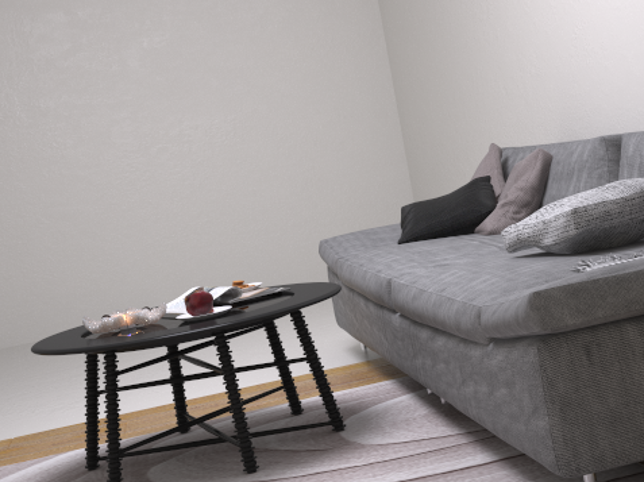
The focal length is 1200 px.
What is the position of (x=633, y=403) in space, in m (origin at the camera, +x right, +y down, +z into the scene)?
(0.64, 0.33, 2.42)

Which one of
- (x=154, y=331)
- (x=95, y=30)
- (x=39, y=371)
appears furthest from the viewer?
(x=95, y=30)

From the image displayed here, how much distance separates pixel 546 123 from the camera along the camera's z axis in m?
5.51

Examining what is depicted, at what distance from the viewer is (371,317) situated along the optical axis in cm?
429

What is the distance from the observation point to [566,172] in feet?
14.1

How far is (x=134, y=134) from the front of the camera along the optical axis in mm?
8400

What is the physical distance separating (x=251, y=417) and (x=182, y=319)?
2.34ft

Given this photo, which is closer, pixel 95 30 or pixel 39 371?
pixel 39 371

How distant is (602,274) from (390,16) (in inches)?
241

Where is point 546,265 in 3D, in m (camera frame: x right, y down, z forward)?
(0.58, 0.06, 3.05)

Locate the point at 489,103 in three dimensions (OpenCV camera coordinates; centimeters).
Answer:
(90, -74, 635)

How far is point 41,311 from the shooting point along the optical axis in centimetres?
836

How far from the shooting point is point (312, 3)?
8.53 m

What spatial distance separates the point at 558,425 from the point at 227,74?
20.9ft

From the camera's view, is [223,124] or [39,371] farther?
[223,124]

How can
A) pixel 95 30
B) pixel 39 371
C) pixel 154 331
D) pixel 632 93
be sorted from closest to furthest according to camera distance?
pixel 154 331 → pixel 632 93 → pixel 39 371 → pixel 95 30

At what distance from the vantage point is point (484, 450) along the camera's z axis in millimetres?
3126

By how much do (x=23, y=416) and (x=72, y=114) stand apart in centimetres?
349

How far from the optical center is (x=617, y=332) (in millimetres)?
2415

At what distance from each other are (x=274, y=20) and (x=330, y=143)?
0.96 m

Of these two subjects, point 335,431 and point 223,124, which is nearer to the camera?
point 335,431

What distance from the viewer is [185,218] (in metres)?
8.47

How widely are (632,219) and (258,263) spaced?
18.1 feet
